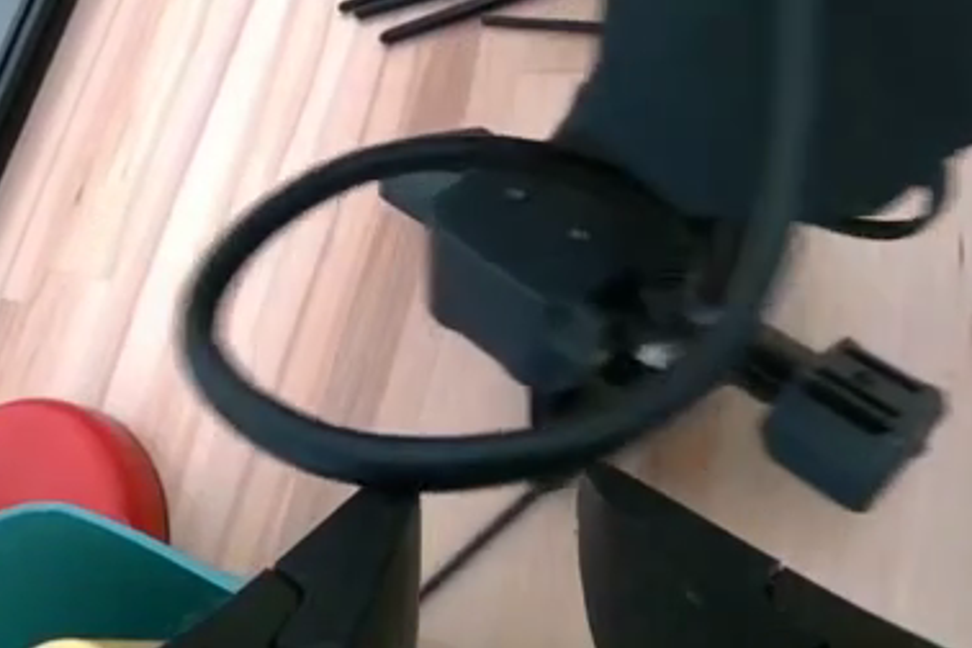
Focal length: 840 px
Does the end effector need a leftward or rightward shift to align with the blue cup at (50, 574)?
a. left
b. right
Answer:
a.
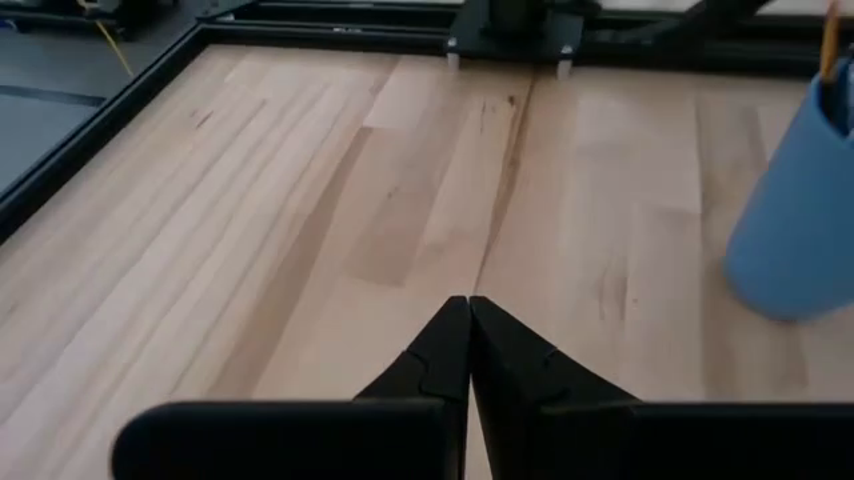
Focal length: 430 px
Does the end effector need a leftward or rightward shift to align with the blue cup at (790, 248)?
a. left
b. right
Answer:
b.
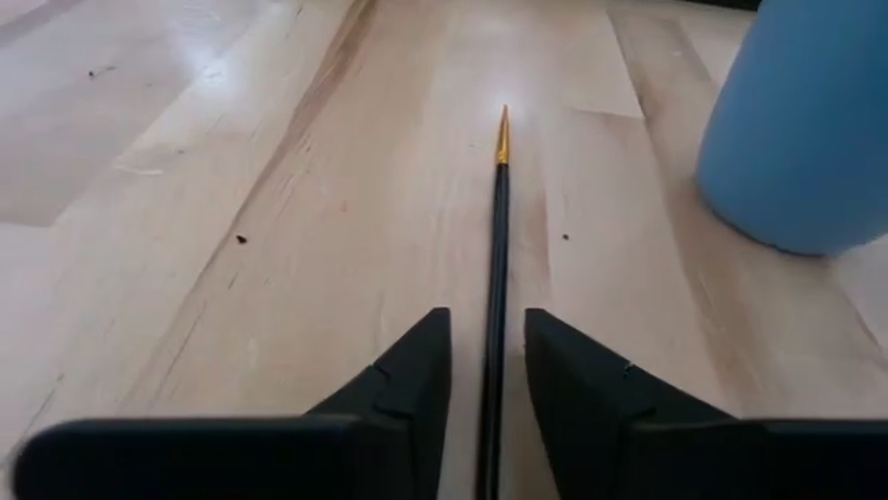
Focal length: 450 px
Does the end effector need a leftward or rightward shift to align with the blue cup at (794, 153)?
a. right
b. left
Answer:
a.
